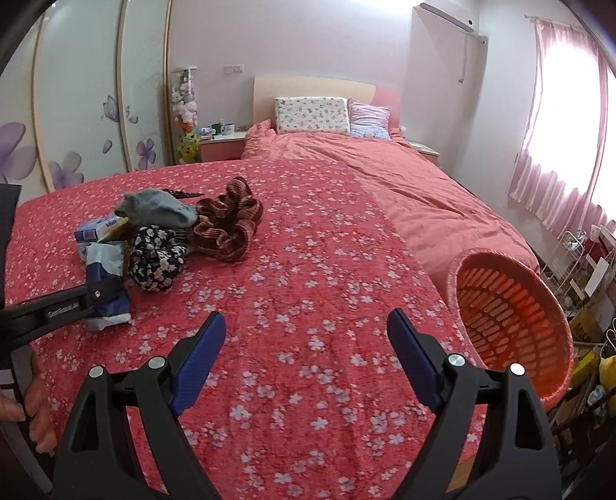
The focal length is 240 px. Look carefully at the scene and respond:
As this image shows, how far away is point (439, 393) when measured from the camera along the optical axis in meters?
0.057

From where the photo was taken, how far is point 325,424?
0.389 feet

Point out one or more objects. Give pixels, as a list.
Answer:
- orange basket (512, 308)

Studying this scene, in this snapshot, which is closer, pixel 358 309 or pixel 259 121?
pixel 358 309

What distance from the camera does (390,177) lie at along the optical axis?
3.947 feet

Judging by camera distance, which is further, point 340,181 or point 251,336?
point 340,181

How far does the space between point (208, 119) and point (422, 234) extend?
2049mm

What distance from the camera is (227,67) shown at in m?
1.532

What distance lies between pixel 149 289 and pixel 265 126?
6.122ft

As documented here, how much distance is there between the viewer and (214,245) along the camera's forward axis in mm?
221

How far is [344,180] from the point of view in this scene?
419mm

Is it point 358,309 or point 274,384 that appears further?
point 358,309

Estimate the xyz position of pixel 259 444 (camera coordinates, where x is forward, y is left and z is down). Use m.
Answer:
(0.105, 0.029, 0.115)

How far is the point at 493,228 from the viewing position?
828mm

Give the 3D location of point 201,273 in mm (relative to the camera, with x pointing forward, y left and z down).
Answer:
(211, 102, 21)

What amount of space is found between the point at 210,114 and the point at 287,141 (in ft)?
3.065

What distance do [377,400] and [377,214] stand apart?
0.832ft

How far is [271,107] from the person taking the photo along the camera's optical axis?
1.780 m
